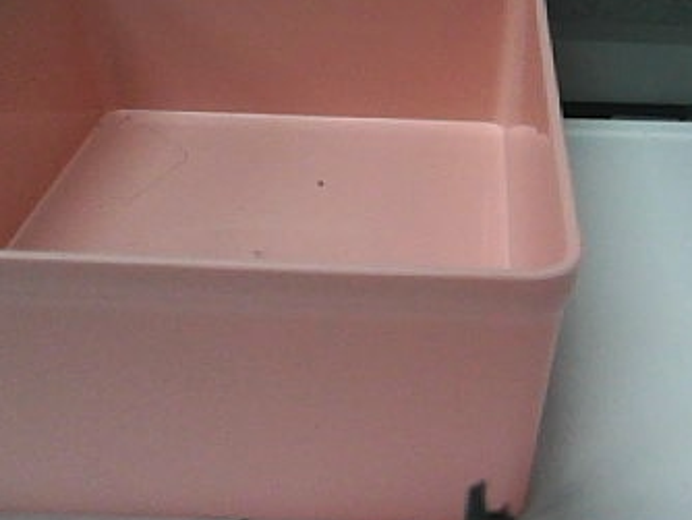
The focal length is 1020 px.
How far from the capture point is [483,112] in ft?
1.815

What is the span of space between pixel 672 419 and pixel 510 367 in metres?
0.113

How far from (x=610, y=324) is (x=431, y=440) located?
0.143m

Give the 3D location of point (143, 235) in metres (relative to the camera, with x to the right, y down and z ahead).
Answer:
(-0.089, -0.011, 0.467)

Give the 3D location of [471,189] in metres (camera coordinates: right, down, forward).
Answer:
(0.061, -0.034, 0.496)

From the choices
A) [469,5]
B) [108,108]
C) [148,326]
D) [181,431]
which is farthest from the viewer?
[108,108]

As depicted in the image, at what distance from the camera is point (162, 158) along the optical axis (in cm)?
52.8

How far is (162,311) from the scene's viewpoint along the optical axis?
0.273 metres

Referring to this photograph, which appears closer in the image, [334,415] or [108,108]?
[334,415]

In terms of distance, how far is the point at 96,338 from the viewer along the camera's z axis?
28.1 centimetres

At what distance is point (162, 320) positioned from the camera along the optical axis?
27.4 centimetres

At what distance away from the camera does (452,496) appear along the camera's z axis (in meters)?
0.304

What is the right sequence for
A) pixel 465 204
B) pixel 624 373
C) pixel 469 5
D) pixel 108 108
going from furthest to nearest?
pixel 108 108
pixel 469 5
pixel 465 204
pixel 624 373

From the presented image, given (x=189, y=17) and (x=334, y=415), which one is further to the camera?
(x=189, y=17)

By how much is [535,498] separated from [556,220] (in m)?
0.095

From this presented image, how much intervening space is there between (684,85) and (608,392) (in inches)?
10.34

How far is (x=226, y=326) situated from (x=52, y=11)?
295mm

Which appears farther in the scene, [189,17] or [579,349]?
[189,17]

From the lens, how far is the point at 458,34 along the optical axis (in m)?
0.533

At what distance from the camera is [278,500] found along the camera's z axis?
31.2 cm

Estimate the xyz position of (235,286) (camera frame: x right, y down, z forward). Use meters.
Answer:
(-0.028, 0.007, 0.266)

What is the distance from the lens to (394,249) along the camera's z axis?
45.2 cm

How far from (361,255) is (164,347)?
179 millimetres
